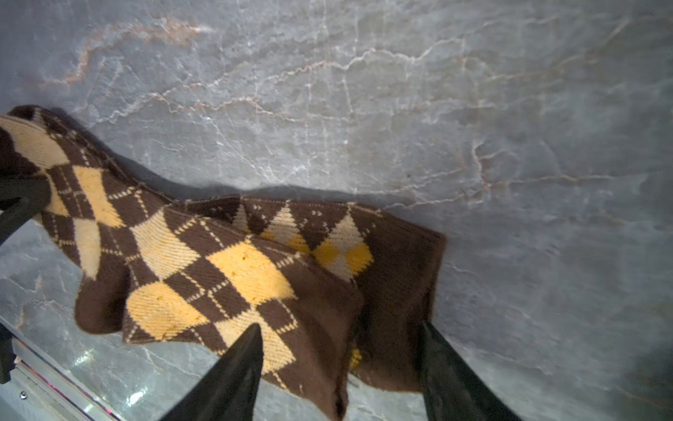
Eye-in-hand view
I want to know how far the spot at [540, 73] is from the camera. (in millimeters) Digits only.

76

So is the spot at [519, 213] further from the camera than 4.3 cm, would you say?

yes

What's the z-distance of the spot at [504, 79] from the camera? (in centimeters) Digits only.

8

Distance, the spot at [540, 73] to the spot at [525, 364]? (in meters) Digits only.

0.10

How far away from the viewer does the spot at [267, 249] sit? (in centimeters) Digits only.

11

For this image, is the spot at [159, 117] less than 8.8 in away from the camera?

yes

